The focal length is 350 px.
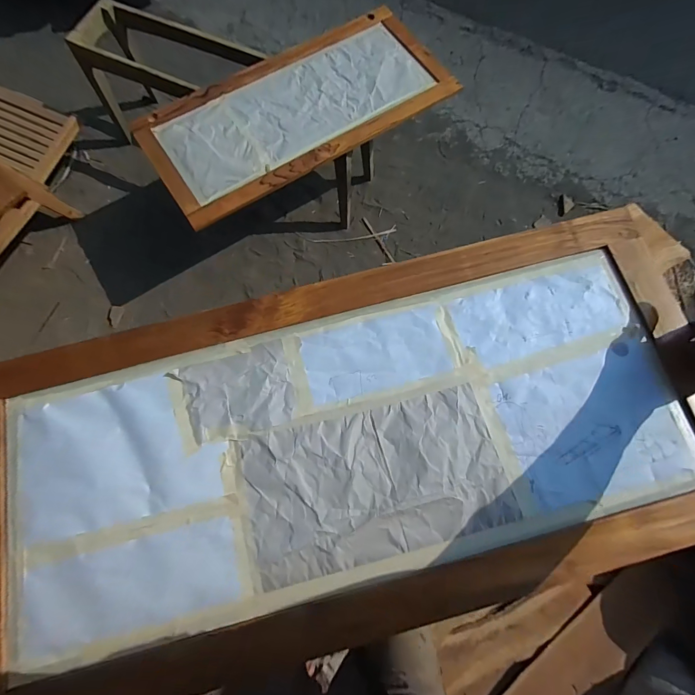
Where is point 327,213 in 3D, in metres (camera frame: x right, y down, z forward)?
(-0.089, -0.591, 1.563)

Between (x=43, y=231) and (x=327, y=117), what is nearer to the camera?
(x=327, y=117)

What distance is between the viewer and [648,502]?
463mm

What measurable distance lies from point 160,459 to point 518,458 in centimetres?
48.9

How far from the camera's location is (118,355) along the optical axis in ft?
1.755

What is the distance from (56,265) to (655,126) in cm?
271.4

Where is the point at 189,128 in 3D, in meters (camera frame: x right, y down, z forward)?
(-0.498, -0.694, 1.120)

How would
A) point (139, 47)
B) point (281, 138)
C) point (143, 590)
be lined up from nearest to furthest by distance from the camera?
point (143, 590) → point (281, 138) → point (139, 47)

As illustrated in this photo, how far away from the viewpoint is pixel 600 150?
5.612 ft

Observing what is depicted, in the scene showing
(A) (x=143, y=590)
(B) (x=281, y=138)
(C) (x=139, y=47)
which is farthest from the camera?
(C) (x=139, y=47)

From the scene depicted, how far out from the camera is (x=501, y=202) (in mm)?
1612

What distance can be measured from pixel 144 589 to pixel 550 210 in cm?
190.4

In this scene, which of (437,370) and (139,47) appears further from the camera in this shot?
(139,47)

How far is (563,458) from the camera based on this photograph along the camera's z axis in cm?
47.4

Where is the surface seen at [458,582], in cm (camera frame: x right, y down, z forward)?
(14.2, 29.8, 45.1)

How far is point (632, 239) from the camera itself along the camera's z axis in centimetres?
55.0

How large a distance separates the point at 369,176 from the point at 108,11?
109.0 centimetres

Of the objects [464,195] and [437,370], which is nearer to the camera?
[437,370]

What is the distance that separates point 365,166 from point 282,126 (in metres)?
0.478

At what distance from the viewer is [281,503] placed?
475 mm

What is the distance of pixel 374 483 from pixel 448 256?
14.10 inches

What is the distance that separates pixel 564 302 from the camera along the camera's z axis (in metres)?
0.527

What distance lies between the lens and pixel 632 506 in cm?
46.2
